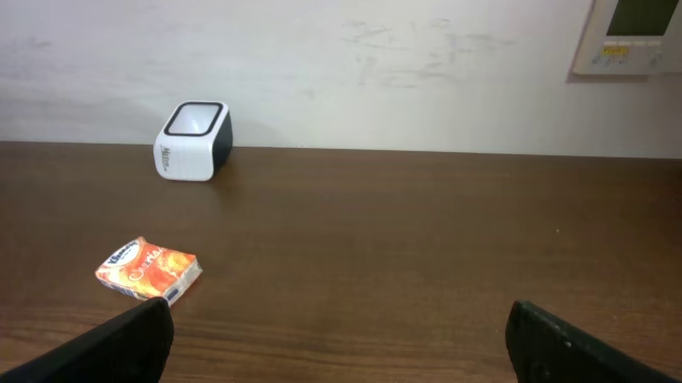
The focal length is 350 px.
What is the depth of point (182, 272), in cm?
31.0
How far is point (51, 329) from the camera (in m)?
0.290
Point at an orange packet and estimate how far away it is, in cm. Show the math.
Location: (147, 270)
Endpoints: (109, 257), (189, 284)
Size in the image = sqrt((189 - 109)**2 + (284 - 257)**2) = 84 px
Real size ~ 8.1 cm
Distance = focal length * real size / size in the image = 350 * 8.1 / 84 = 33.8 cm
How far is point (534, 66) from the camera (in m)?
0.545
